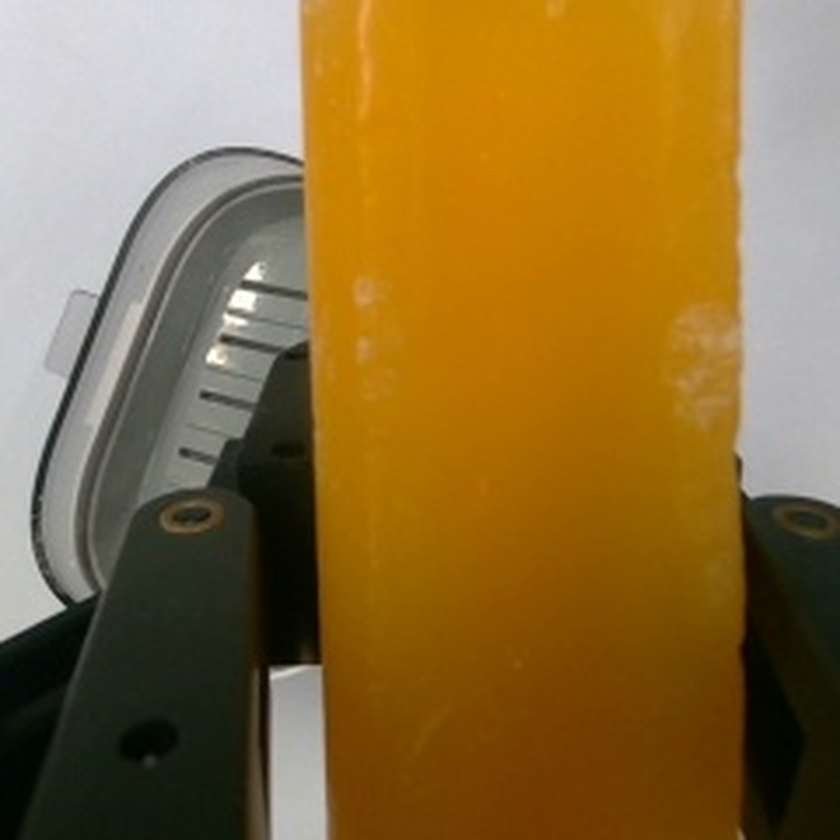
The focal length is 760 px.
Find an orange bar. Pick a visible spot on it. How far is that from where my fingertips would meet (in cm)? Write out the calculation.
Where the fingertips would meet: pixel (439, 387), depth ≈ 10.8 cm
Orange bar: pixel (523, 120), depth ≈ 6.6 cm
Forward = object depth − fingertip depth = 6.6 − 10.8 = -4.2 cm
Right of the fingertips ≈ 0.5 cm
Down from the fingertips ≈ -2.2 cm
Total distance = √(forward² + right² + down²) = √((-4.2)² + 0.5² + (-2.2)²) = 4.8 cm
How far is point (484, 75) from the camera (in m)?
0.066
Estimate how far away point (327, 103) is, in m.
0.069
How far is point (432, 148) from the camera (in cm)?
6.6
